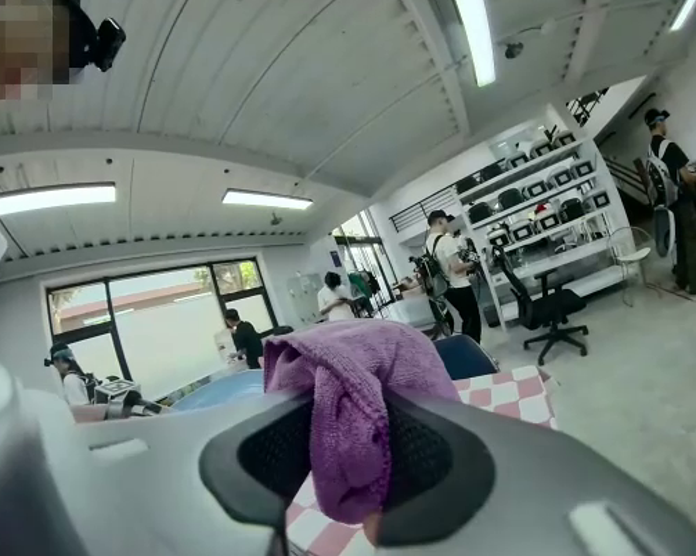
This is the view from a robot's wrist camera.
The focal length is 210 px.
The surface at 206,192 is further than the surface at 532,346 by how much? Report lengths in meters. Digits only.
0.52

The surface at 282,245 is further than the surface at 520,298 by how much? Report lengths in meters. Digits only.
3.01

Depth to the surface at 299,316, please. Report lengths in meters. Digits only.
3.78

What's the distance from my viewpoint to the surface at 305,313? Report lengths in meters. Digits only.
3.89

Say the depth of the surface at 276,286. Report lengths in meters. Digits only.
4.15

